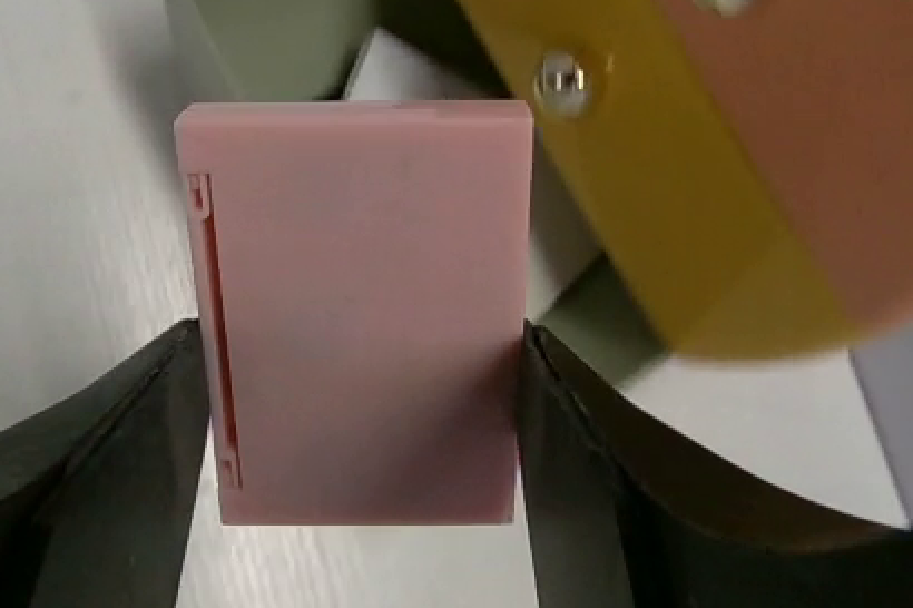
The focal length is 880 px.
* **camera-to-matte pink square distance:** 13 centimetres
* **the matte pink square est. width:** 5 centimetres
